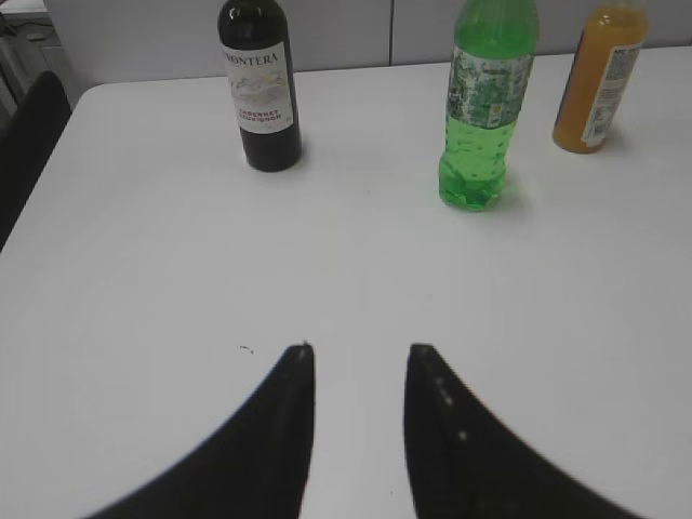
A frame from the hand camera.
Question: In the approach direction, what's the distance between the fingertips and the dark bottle at <253, 27>? Round it.
Answer: 15 in

Question: What up/down adjustment of the end effector, in its own frame, centers it on the green sprite bottle at <495, 31>? Round it.
Answer: Up by 3 in

Question: The white label at <257, 72>: still ahead of the fingertips after they advance 6 in in the direction they face? Yes or no?
Answer: Yes

